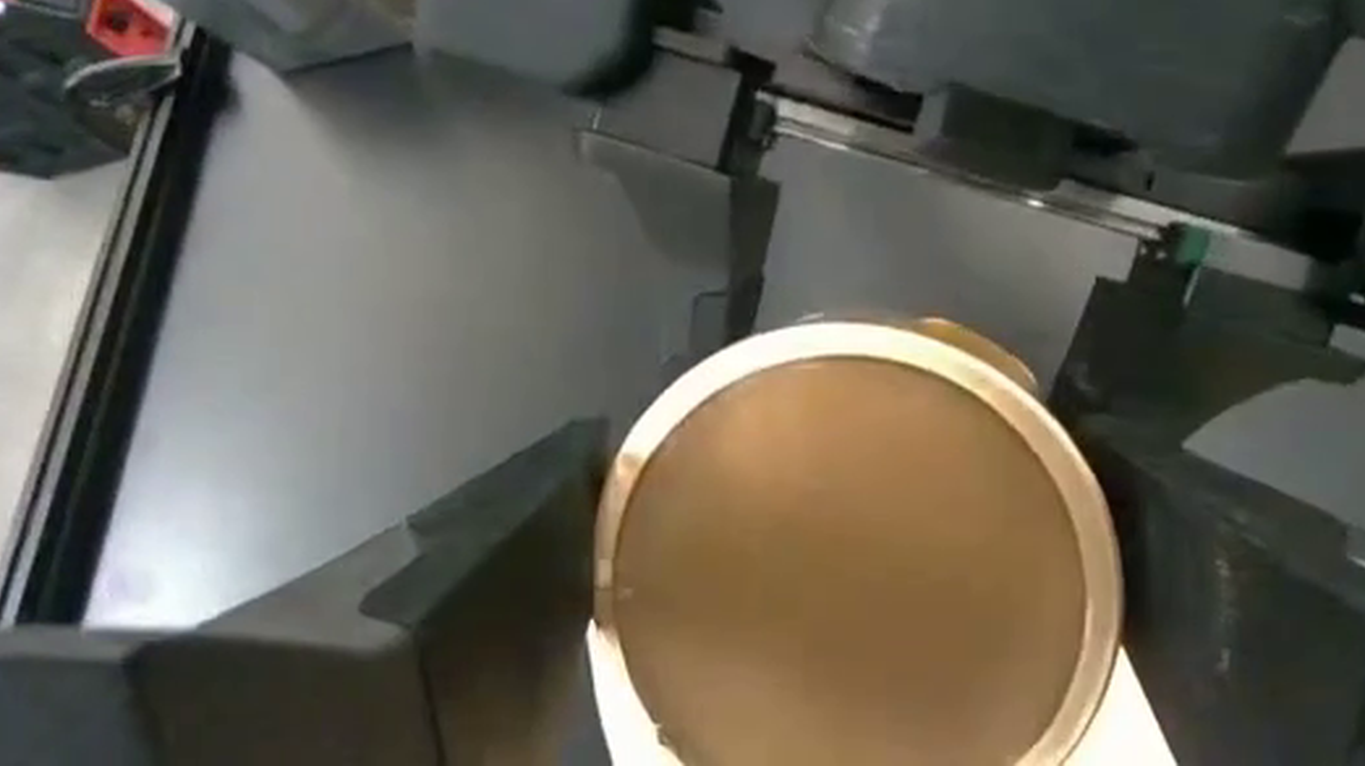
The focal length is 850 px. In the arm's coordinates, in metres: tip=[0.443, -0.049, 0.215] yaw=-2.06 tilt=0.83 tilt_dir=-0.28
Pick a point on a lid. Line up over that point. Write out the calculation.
Lid: pixel (861, 571)
Spot straight below the gripper: (846, 450)
Error right in the image ≈ 0.002 m
Error up in the image ≈ -0.017 m
Image right, in the arm's axes = (cos(yaw), sin(yaw)) = (cos(-2.06), sin(-2.06)) = (-0.470, -0.883)
Image up, in the arm's axes = (-sin(yaw), cos(yaw)) = (0.883, -0.470)
Move = error right * image right + error up * image up = 0.002 * (-0.470, -0.883) + (-0.017) * (0.883, -0.470) = (-0.016, 0.006) m
New position = tip + move = (0.443, -0.049) + (-0.016, 0.006) = (0.427, -0.043) m
Distance to move = sqrt((-0.016)^2 + 0.006^2) = 0.017 m
Already lined up (within 0.02 m)? 0.017 < 0.02, so yes
